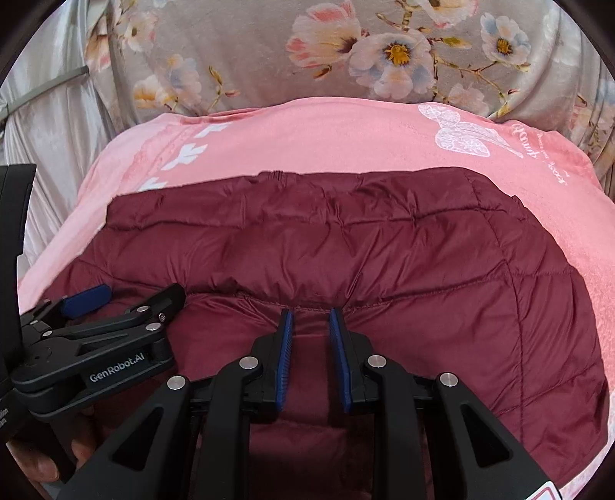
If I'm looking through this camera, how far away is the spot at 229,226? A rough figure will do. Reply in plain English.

The camera sees the spot at 229,226 at a depth of 7 inches.

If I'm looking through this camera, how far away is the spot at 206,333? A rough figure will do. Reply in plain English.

The camera sees the spot at 206,333 at a depth of 5 inches.

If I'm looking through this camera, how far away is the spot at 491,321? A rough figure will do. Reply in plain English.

The camera sees the spot at 491,321 at a depth of 3 inches.

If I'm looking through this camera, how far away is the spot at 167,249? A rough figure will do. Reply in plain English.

The camera sees the spot at 167,249 at a depth of 6 inches.

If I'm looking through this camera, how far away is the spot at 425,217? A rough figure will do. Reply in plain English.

The camera sees the spot at 425,217 at a depth of 6 inches.

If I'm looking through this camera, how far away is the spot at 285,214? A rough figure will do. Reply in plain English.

The camera sees the spot at 285,214 at a depth of 7 inches.

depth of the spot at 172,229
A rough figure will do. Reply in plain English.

The camera depth at the spot at 172,229 is 7 inches.

